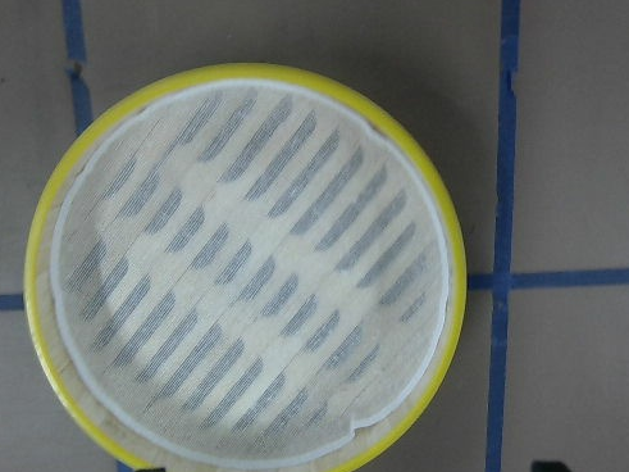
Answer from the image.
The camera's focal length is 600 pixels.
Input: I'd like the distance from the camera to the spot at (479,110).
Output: I'd say 33.5 centimeters.
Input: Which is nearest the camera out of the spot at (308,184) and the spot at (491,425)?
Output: Closer: the spot at (308,184)
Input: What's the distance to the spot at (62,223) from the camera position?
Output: Close to 30.0 centimeters.
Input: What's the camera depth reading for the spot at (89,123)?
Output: I'd estimate 32.9 centimeters.
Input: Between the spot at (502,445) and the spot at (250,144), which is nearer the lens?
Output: That would be the spot at (250,144).
